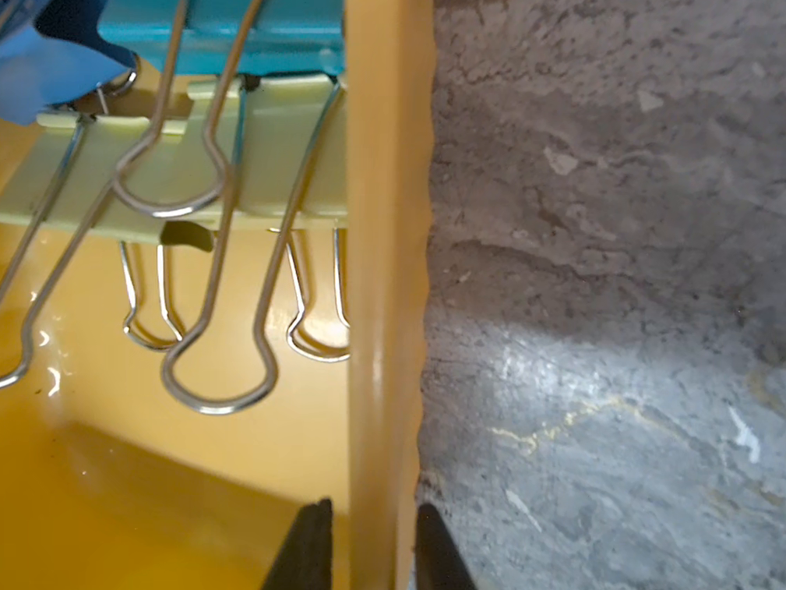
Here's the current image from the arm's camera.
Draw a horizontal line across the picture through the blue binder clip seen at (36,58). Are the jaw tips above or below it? below
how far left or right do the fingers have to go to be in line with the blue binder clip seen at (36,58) 9.0 cm to the left
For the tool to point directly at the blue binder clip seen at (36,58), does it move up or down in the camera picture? up
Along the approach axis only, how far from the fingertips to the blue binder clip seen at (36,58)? 7.9 cm
